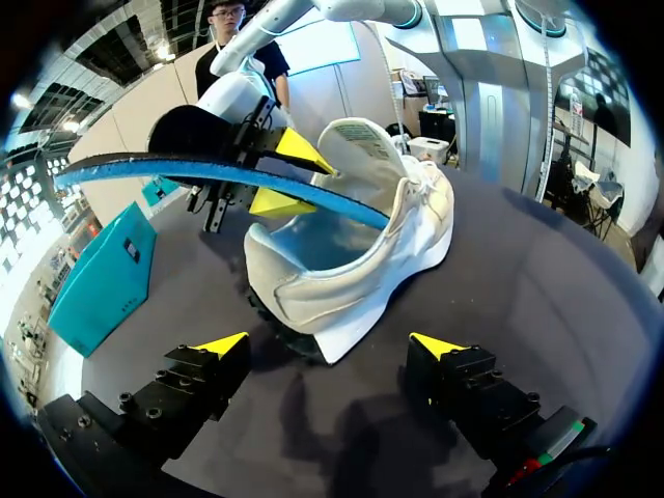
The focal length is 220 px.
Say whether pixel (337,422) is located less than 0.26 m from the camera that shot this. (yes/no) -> Yes
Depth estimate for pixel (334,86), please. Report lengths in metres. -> 1.887 m.
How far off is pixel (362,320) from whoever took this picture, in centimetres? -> Approximately 17.9 cm.
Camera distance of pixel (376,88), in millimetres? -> That's 2114 mm.
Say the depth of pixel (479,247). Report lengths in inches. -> Pixel (479,247) sits about 8.9 in away.
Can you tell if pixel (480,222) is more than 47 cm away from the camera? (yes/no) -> No
